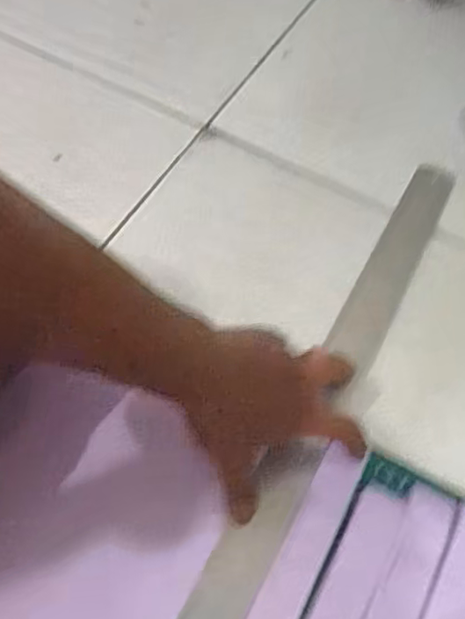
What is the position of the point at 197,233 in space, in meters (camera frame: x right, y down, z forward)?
(-0.031, -0.068, 0.531)

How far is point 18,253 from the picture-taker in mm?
283

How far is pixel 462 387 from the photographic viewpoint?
1.546ft

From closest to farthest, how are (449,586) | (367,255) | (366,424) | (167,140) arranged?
(449,586), (366,424), (367,255), (167,140)

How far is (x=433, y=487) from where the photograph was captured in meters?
0.42

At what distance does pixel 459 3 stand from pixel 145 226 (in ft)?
1.63

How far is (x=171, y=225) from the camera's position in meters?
0.54

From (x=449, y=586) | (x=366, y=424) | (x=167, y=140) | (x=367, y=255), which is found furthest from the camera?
(x=167, y=140)

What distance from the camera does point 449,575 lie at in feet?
1.27

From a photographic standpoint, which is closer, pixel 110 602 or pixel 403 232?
pixel 110 602

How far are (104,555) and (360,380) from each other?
0.734 ft

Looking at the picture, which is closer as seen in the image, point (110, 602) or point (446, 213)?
point (110, 602)

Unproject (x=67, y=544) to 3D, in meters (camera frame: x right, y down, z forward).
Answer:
(-0.107, 0.153, 0.400)

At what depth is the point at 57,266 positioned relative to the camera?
29.4 cm

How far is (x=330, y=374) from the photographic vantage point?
421 millimetres

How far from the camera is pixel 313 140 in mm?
603

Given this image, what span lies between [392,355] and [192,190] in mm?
239

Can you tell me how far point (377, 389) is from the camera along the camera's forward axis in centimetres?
46.7

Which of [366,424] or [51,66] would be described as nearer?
[366,424]

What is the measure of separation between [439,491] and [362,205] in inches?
10.28

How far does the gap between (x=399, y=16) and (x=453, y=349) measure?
43.8 cm

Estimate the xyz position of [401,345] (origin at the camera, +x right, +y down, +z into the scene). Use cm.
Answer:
(13.9, 3.0, 48.4)
